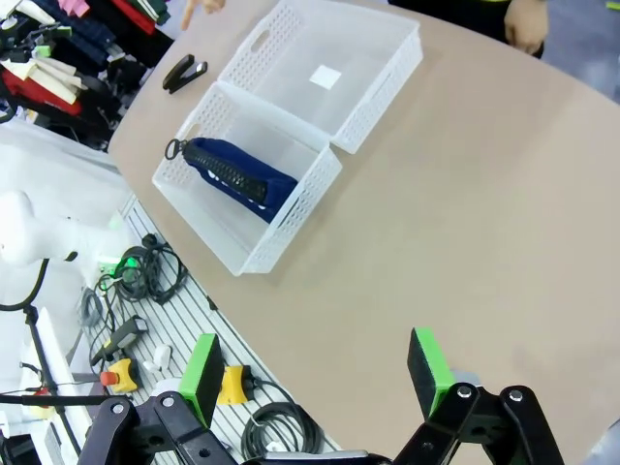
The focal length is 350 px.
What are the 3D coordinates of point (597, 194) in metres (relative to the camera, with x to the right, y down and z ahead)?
(0.347, -0.055, 0.322)

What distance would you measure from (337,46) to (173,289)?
0.638 meters

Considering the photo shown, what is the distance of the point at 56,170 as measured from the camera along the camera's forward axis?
1.597m

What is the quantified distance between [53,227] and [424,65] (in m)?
0.860

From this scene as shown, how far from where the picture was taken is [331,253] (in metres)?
0.479

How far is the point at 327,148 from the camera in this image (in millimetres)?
428

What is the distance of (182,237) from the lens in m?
0.628

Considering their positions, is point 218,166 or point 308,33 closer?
point 218,166

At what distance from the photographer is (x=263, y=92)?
60.6 cm

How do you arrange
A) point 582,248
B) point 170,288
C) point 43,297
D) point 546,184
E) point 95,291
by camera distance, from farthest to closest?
point 43,297 > point 95,291 > point 170,288 > point 546,184 > point 582,248

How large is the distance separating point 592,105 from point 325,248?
43.0cm

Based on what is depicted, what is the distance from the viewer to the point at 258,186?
1.509 ft

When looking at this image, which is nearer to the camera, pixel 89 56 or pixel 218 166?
pixel 218 166

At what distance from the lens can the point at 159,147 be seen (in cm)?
73.2

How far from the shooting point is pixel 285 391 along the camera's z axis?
621 millimetres

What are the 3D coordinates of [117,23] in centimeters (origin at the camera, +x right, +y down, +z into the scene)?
(-99.4, -111.8, 138.5)

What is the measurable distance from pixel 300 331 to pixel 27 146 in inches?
75.01
